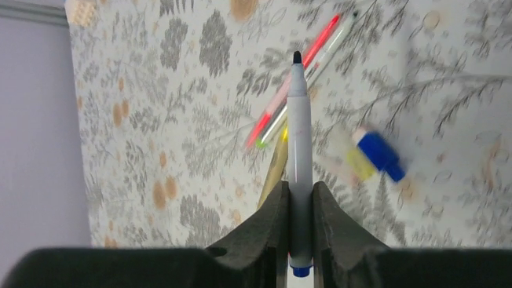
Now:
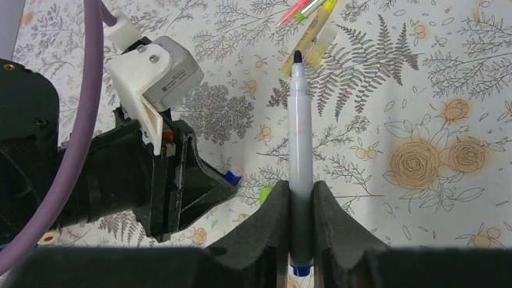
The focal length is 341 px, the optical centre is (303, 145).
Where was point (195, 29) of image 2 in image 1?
[182, 135]
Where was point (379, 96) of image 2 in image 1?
hidden
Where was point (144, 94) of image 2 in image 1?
out of view
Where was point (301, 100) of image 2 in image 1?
moved
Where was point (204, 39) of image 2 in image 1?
[190, 149]
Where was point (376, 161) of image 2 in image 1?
out of view
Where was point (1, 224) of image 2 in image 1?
out of view
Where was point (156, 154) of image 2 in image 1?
out of view
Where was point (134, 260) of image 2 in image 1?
on the gripper
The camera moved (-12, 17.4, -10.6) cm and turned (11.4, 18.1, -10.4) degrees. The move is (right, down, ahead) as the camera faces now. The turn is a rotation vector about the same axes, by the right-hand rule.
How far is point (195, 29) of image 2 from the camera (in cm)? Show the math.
In image 1: (182, 135)
Lens distortion: small
Corrected for the turn = (182, 135) rotated by (-11.4, -18.1, 10.4) degrees = (37, 171)
Shift in x = 37 - 195 = -158 px
Pixels from centre = 37 - 303 = -266 px
Depth = (focal length * move right - pixels from centre * move ahead) / shift = (341 * (-12) - (-266) * (-10.6)) / (-158) = (-4092 - 2819.6) / (-158) = -6911.6 / (-158) = 43.7 cm
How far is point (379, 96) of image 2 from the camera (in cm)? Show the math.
In image 1: hidden, so can't triangulate
Depth ≈ 31.3 cm
